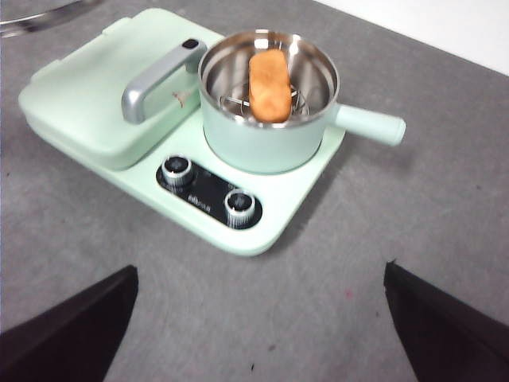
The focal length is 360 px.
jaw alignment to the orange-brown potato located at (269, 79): 0.3 inches right, 1.7 inches up
